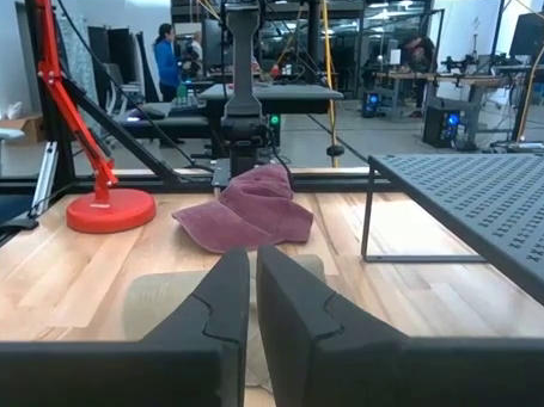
> In the gripper frame, how far must I translate up or down so I'm aligned with the tan hat near [166, 294], in inches?
6.3 inches down
> Looking at the image, how far left or right of the fingertips is the tan hat near [166, 294], in inches?
2.3 inches left
> In the approach direction, what's the distance between the fingertips and the tan hat near [166, 294], in inches?
Approx. 8.4 inches
